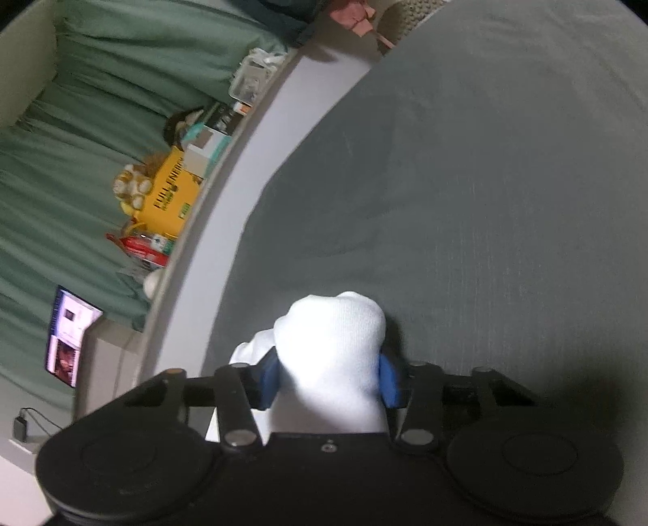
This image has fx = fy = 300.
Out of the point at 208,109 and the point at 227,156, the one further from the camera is the point at 208,109.
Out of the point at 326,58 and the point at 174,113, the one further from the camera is the point at 174,113.
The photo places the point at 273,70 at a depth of 0.91 meters.
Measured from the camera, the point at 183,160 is 0.93 meters away.
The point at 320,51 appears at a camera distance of 1.04 meters.
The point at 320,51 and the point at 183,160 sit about 0.75 meters from each other.
